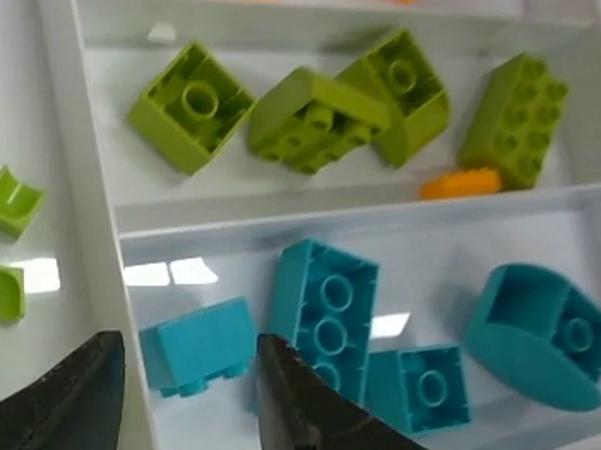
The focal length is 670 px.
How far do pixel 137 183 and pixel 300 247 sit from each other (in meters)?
0.06

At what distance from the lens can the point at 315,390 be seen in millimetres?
105

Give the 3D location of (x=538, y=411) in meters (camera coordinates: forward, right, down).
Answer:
(0.310, 0.107, 0.085)

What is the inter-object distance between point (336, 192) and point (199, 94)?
74 millimetres

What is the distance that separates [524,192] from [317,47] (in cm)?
10.7

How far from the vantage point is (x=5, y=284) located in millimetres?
194

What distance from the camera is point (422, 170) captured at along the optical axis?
0.31 m

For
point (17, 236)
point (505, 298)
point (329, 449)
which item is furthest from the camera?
point (505, 298)

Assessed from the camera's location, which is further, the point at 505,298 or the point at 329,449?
the point at 505,298

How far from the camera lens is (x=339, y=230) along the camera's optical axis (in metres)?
0.26

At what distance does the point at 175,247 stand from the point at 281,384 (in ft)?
0.41

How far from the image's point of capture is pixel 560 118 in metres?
0.36

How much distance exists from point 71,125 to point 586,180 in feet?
0.86

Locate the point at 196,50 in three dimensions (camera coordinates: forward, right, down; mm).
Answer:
(235, -37, -61)

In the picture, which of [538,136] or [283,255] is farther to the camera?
[538,136]

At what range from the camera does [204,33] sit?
25.3 cm

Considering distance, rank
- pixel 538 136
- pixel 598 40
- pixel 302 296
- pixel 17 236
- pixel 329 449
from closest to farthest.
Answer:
pixel 329 449 < pixel 17 236 < pixel 302 296 < pixel 538 136 < pixel 598 40

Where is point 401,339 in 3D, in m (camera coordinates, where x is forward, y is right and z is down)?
(0.279, 0.041, 0.047)

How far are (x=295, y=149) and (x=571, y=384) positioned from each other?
14.4 centimetres

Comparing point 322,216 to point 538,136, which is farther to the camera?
point 538,136

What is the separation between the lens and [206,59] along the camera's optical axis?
23.5 cm

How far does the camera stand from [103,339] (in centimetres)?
13.2

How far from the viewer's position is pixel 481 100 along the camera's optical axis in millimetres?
338
